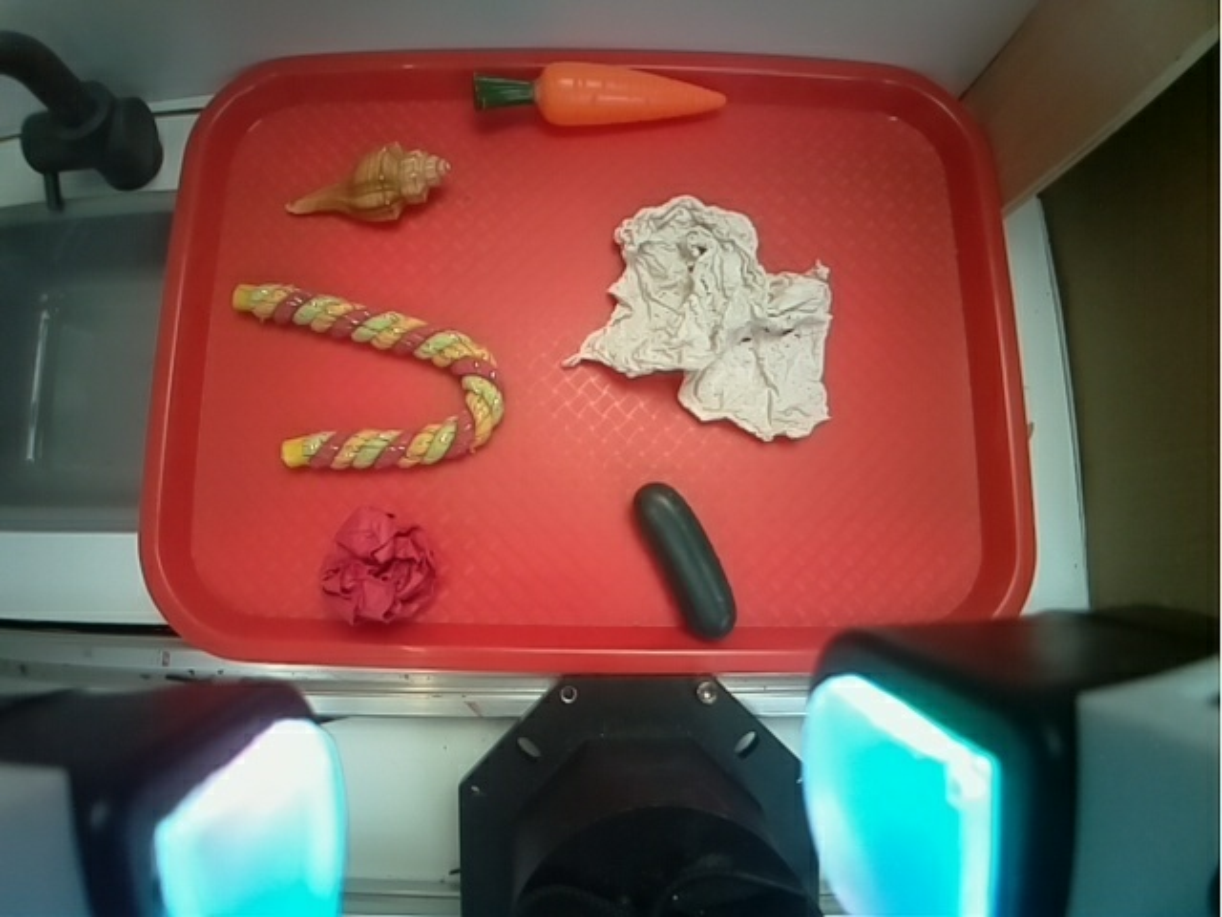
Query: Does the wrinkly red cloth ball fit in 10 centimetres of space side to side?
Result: Yes
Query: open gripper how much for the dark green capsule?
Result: Around 2.4 centimetres, I'd say.
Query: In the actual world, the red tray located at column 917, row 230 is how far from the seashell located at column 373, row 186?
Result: The distance is about 26.5 centimetres.
